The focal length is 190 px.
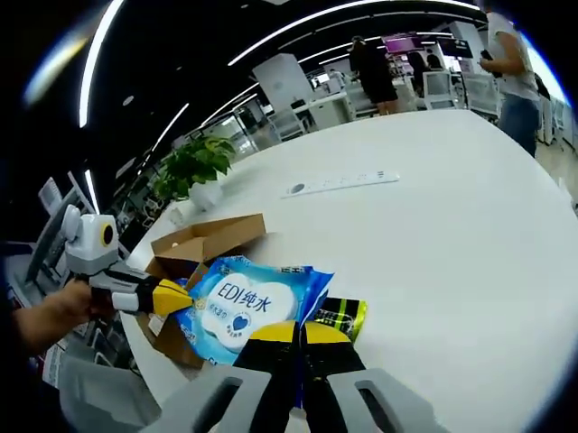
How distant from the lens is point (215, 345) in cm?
13.9

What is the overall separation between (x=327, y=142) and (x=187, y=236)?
1.981 feet

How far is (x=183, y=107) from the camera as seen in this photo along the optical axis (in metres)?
3.702

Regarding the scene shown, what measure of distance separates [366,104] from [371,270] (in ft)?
9.664

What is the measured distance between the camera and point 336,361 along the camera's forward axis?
6.3 cm

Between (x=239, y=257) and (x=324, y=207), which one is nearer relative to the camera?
(x=239, y=257)

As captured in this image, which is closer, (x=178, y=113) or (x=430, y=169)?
(x=430, y=169)

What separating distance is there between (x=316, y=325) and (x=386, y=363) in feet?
0.380

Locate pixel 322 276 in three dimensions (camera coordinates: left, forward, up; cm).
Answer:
(-1.8, 13.5, -3.2)

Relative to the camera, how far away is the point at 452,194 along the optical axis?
24.4 cm

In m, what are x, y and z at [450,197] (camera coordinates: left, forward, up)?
(-0.255, 0.243, 0.059)

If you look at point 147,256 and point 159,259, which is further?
point 147,256

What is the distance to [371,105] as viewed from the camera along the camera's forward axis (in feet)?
7.273

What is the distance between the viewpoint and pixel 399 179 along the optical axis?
336 millimetres

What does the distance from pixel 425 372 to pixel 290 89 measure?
19.007 feet

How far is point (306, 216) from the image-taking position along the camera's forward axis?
382 mm

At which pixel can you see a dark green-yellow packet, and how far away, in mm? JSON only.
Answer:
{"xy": [341, 316], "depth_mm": 205}

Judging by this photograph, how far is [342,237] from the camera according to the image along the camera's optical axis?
29.7cm
